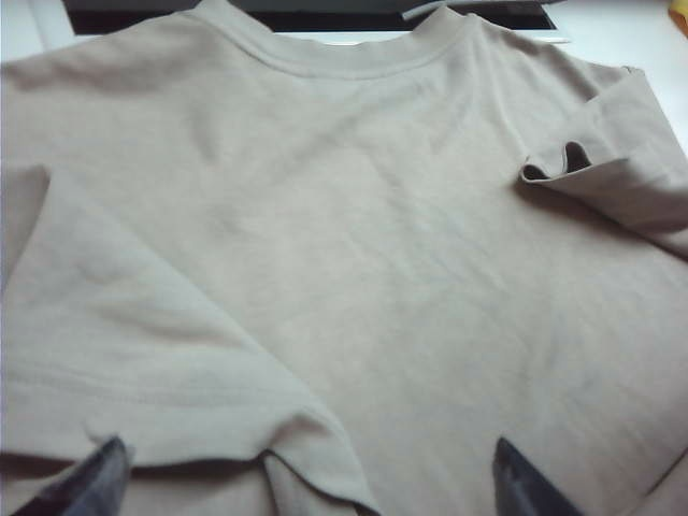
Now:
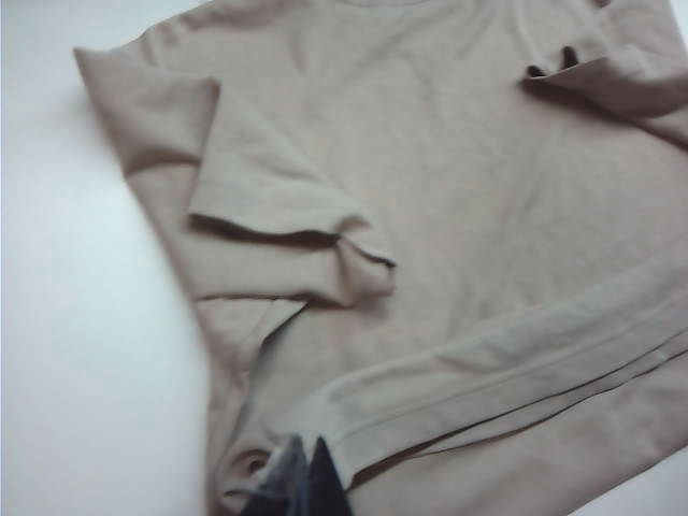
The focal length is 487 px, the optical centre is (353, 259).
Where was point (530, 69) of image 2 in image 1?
[526, 169]
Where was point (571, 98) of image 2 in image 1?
[574, 207]
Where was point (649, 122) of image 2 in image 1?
[667, 238]
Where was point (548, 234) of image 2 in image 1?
[581, 404]
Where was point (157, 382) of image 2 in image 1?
out of view
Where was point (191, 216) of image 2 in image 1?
out of view
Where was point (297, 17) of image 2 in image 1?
[205, 83]
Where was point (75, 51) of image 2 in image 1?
out of view
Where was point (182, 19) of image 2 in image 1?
[4, 72]
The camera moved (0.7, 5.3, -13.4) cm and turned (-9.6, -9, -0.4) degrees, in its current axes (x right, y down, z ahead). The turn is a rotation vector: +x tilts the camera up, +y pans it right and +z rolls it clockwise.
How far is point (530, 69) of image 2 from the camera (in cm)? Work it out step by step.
Match in image 1: (526, 169)
Lens distortion: small
Corrected for the turn = (526, 169) rotated by (9.6, 9, 0.4) degrees = (631, 72)
Parallax in x = 631 - 530 = 101 px
Pixels from centre = 631 - 353 = 278 px
Depth = (focal length × move right - pixels from centre × move ahead) / parallax = (487 × 0.7 - 278 × (-13.4)) / 101 = (340.9 - (-3725.2)) / 101 = 4066.1 / 101 = 40.3 cm
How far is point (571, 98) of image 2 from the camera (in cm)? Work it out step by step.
Match in image 1: (574, 207)
Lens distortion: small
Corrected for the turn = (574, 207) rotated by (9.6, 9, 0.4) degrees = (685, 115)
Parallax in x = 685 - 571 = 114 px
Pixels from centre = 685 - 353 = 332 px
Depth = (focal length × move right - pixels from centre × move ahead) / parallax = (487 × 0.7 - 332 × (-13.4)) / 114 = (340.9 - (-4448.8)) / 114 = 4789.7 / 114 = 42.0 cm
